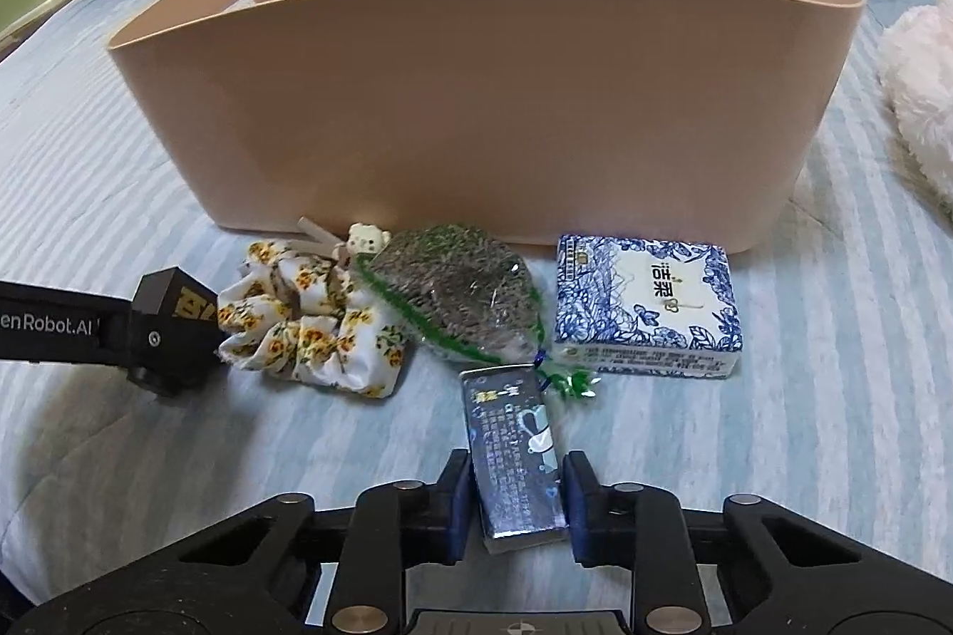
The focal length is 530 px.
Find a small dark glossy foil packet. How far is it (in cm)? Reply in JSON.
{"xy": [515, 462], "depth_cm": 12.6}
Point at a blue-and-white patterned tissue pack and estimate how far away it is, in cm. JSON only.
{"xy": [648, 306], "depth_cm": 17.1}
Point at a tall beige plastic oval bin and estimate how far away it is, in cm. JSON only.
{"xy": [480, 105], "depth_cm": 14.9}
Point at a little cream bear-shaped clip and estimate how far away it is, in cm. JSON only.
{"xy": [368, 238], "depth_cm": 19.8}
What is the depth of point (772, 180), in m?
0.166
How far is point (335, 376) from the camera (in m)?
0.166
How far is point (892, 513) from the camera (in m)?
0.147
